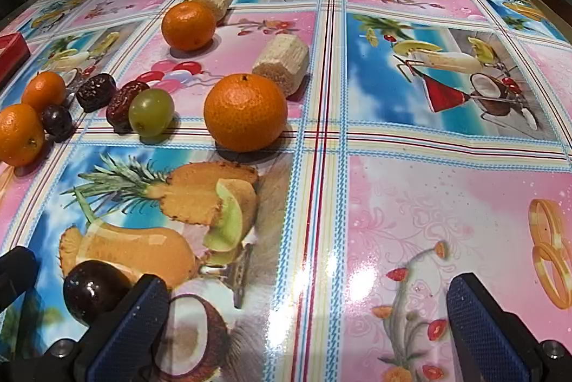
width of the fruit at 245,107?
Around 0.036 m.
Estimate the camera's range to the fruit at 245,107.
Around 0.131 m.
